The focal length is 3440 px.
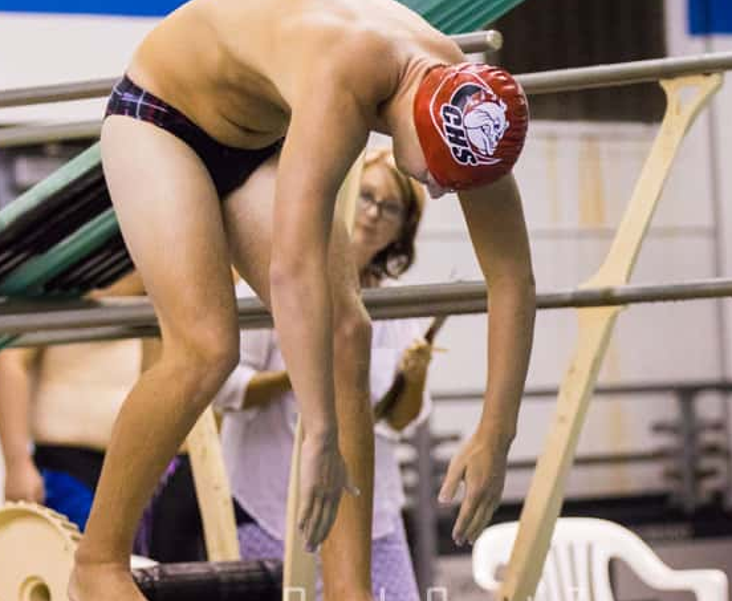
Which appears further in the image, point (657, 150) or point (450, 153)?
point (657, 150)

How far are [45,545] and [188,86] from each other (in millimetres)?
1335

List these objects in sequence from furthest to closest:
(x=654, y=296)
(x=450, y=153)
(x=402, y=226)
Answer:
(x=402, y=226), (x=654, y=296), (x=450, y=153)

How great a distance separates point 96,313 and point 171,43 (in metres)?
1.03

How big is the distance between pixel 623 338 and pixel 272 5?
43.6ft

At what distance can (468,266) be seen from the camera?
16016mm

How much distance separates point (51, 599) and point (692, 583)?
11.9 ft

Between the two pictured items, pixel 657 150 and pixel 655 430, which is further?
pixel 655 430

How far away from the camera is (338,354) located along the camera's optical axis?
5.09 m

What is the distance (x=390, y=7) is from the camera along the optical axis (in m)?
4.74

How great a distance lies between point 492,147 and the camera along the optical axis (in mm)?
4501

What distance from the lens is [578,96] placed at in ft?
58.7

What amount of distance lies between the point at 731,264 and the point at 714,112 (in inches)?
33.2

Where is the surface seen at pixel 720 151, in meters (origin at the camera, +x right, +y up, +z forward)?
(1.88, 0.79, 18.28)

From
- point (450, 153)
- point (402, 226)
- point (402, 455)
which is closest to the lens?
point (450, 153)

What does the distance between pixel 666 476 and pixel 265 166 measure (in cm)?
1244

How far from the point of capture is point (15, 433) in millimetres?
8430

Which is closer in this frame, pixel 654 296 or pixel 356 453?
pixel 356 453

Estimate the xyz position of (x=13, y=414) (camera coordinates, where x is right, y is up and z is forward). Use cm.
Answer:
(-86, -28, 842)

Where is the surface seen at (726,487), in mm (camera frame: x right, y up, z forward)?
(1848, -960, 17663)

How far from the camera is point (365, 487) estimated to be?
5166 millimetres

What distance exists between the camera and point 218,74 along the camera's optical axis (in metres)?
4.98

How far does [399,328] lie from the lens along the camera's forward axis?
7511 mm
